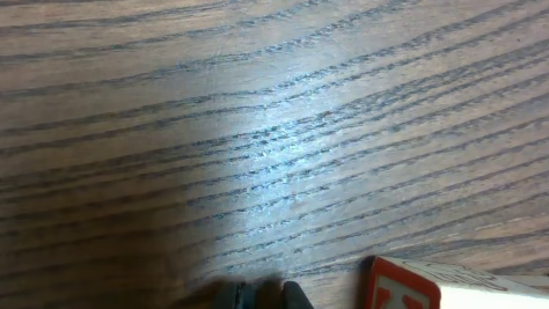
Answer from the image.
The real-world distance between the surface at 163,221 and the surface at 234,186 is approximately 0.020 m.
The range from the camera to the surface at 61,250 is 0.087 m.
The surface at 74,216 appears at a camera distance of 0.088 m.
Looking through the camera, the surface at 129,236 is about 0.091 m away.
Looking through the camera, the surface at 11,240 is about 0.085 m away.
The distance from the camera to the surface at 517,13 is 0.120 m.
